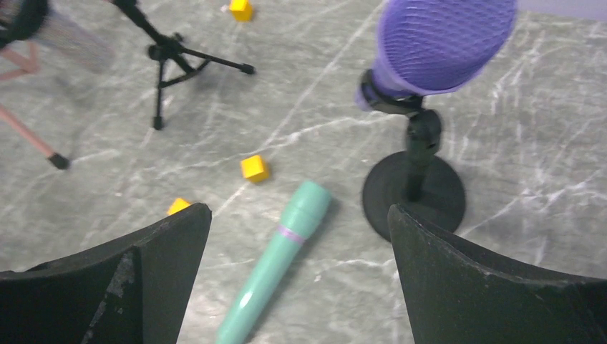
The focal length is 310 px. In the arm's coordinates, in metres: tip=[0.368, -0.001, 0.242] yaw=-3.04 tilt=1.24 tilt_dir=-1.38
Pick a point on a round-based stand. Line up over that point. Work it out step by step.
Round-based stand: pixel (439, 207)
Spot straight below the gripper: (353, 254)
Offset right in the image: about 0.098 m
Offset up in the image: about 0.046 m
Image right, in the arm's axes = (cos(yaw), sin(yaw)) = (cos(-3.04), sin(-3.04)) = (-0.995, -0.101)
Image up, in the arm's axes = (-sin(yaw), cos(yaw)) = (0.101, -0.995)
Move = offset right * image right + offset up * image up = 0.098 * (-0.995, -0.101) + 0.046 * (0.101, -0.995) = (-0.093, -0.056) m
Goal = tip + move = (0.368, -0.001) + (-0.093, -0.056) = (0.275, -0.057) m
Length of the move = sqrt((-0.093)^2 + (-0.056)^2) = 0.109 m
Already lined up (within 0.02 m)? 0.109 >= 0.02, so no
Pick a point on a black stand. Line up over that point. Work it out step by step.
Black stand: pixel (167, 50)
Spot straight below the gripper: (353, 254)
Offset right in the image: about -0.234 m
Offset up in the image: about 0.270 m
Image right, in the arm's axes = (cos(yaw), sin(yaw)) = (cos(-3.04), sin(-3.04)) = (-0.995, -0.101)
Image up, in the arm's axes = (-sin(yaw), cos(yaw)) = (0.101, -0.995)
Move = offset right * image right + offset up * image up = -0.234 * (-0.995, -0.101) + 0.270 * (0.101, -0.995) = (0.260, -0.245) m
Goal = tip + move = (0.368, -0.001) + (0.260, -0.245) = (0.628, -0.246) m
Length of the move = sqrt(0.260^2 + (-0.245)^2) = 0.357 m
Already lined up (within 0.02 m)? 0.357 >= 0.02, so no
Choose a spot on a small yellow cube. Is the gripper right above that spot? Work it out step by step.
Small yellow cube: pixel (253, 166)
Spot straight below the gripper: (353, 254)
Offset right in the image: about -0.120 m
Offset up in the image: about 0.109 m
Image right, in the arm's axes = (cos(yaw), sin(yaw)) = (cos(-3.04), sin(-3.04)) = (-0.995, -0.101)
Image up, in the arm's axes = (-sin(yaw), cos(yaw)) = (0.101, -0.995)
Move = offset right * image right + offset up * image up = -0.120 * (-0.995, -0.101) + 0.109 * (0.101, -0.995) = (0.130, -0.096) m
Goal = tip + move = (0.368, -0.001) + (0.130, -0.096) = (0.498, -0.097) m
Length of the move = sqrt(0.130^2 + (-0.096)^2) = 0.162 m
Lined up (within 0.02 m)? 0.162 >= 0.02, so no
